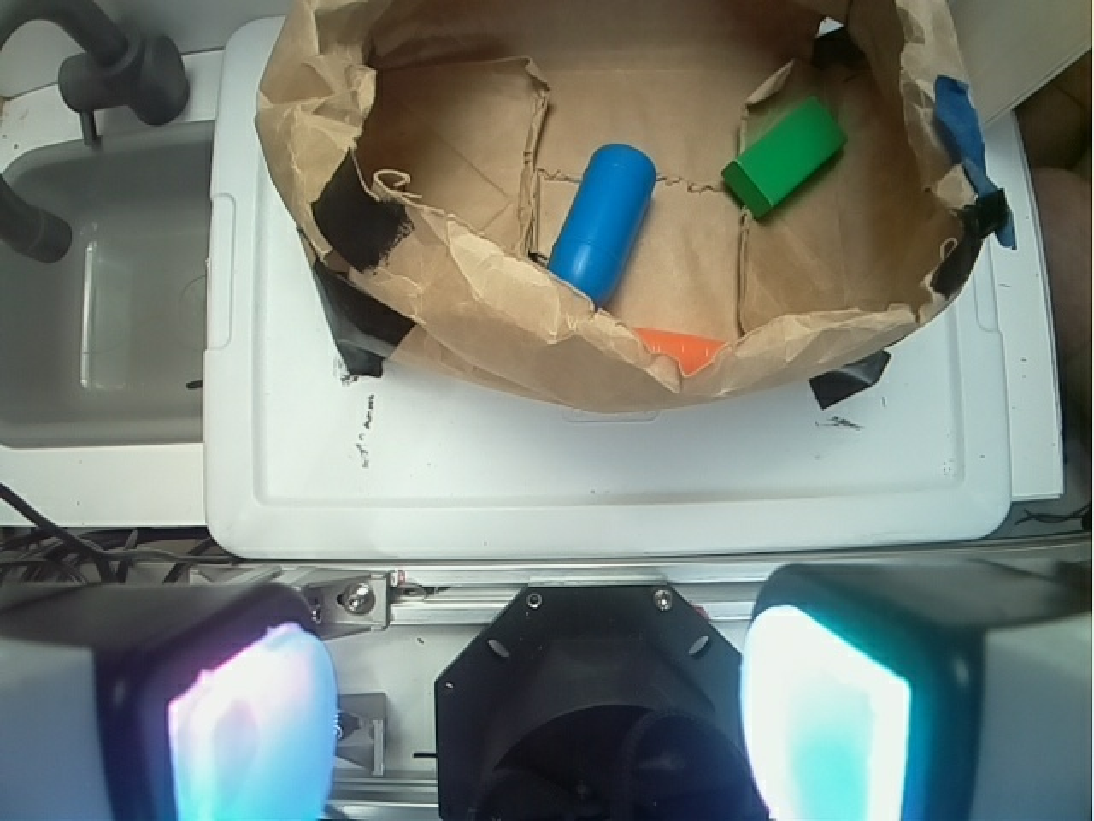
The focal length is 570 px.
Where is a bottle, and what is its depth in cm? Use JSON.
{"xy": [602, 219], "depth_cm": 25.0}
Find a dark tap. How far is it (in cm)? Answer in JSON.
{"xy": [111, 69], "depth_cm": 27.0}
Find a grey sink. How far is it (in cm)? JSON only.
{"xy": [103, 291], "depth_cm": 30.5}
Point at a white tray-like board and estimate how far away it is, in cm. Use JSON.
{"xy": [599, 479], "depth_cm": 27.3}
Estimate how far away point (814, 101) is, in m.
0.27
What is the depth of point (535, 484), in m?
0.27
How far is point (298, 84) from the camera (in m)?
0.19
